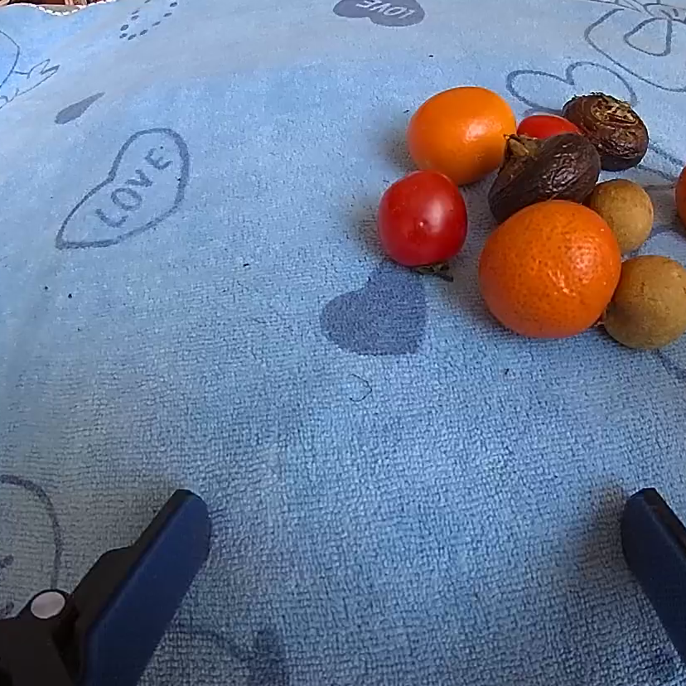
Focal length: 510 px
In image terms, which way, left or right, should the gripper shift to go from the red tomato seen at (420,216) over to the orange fruit seen at (549,268)? Answer: right
With x increasing rightward in the image, would sorting the list [the orange fruit seen at (549,268), the red tomato seen at (420,216)] by ascending x leave it unchanged? Answer: no
